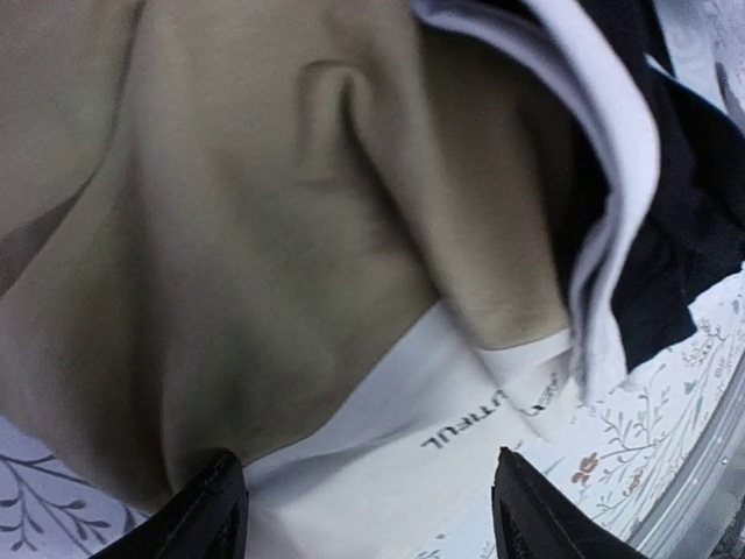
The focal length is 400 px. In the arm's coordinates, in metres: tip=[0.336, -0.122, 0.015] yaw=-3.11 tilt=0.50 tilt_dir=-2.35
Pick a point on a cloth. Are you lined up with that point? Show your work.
Cloth: at (293, 174)
Going straight down, the gripper lands at: (350, 446)
Error right in the image ≈ -0.014 m
Error up in the image ≈ 0.076 m
Image right, in the arm's axes = (cos(yaw), sin(yaw)) = (cos(-3.11), sin(-3.11)) = (-1.000, -0.032)
Image up, in the arm's axes = (-sin(yaw), cos(yaw)) = (0.032, -1.000)
Move = error right × image right + error up × image up = -0.014 × (-1.000, -0.032) + 0.076 × (0.032, -1.000) = (0.016, -0.076) m
New position = tip + move = (0.336, -0.122) + (0.016, -0.076) = (0.352, -0.198) m
Distance to move = √(0.016² + (-0.076)²) = 0.078 m
Lined up (within 0.02 m)? 0.078 ≥ 0.02, so no
